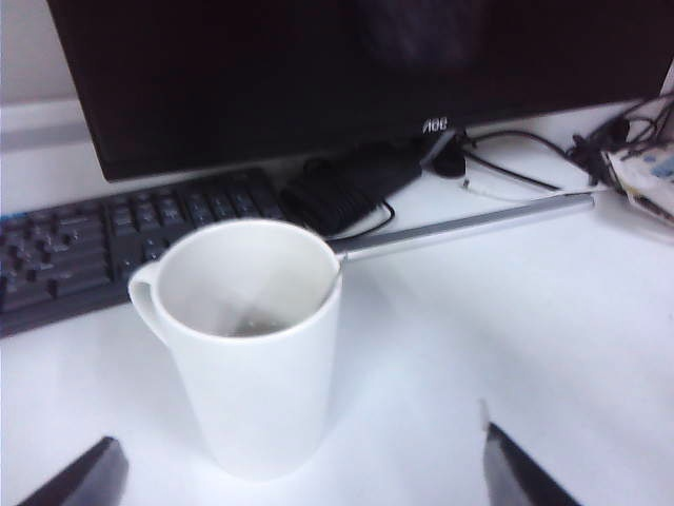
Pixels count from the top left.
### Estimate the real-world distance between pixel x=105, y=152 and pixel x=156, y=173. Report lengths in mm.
38mm.

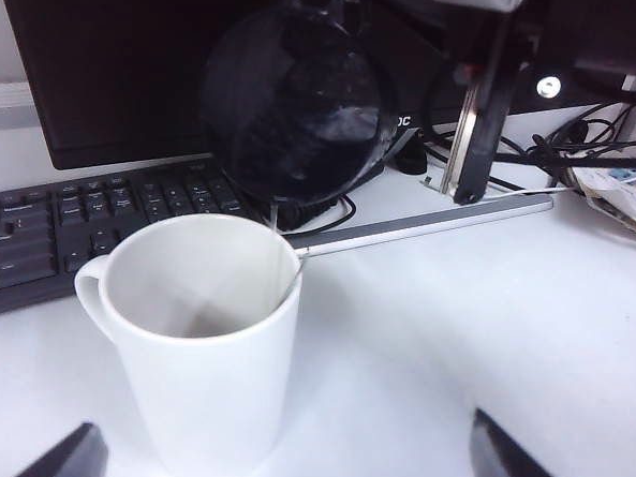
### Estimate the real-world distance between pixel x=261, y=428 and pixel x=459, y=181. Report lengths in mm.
155mm.

